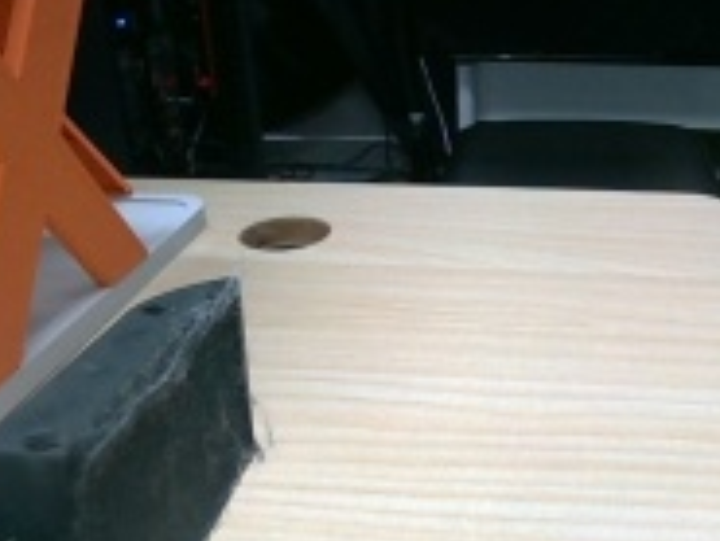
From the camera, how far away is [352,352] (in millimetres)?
353

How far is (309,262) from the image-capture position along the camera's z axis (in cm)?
43.9

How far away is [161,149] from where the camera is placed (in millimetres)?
2113

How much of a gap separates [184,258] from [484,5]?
0.626 metres

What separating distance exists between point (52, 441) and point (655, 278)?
14.39 inches

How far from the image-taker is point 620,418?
0.965ft

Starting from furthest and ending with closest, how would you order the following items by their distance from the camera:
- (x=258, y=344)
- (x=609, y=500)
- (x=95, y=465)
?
(x=258, y=344) > (x=609, y=500) > (x=95, y=465)

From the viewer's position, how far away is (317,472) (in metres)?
0.283

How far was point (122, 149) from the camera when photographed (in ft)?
6.298

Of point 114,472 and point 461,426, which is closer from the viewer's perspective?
point 114,472

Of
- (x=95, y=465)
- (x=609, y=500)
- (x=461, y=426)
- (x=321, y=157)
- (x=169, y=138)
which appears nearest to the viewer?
(x=95, y=465)

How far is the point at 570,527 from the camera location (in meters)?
0.247

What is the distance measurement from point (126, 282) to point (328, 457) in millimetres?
163

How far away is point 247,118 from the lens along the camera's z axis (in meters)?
1.825

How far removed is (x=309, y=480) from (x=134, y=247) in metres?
0.180

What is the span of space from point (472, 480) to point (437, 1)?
2.575 ft

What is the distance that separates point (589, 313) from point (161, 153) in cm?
185.9

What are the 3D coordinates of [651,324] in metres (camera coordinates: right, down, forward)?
(0.126, 0.024, 0.352)

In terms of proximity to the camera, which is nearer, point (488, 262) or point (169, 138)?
point (488, 262)

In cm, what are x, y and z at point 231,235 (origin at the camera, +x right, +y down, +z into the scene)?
(-6.8, -1.9, 47.9)

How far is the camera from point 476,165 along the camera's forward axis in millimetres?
1256

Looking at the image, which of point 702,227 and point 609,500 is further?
point 702,227

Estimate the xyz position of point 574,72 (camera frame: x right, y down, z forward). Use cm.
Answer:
(49.7, -46.0, 190.9)
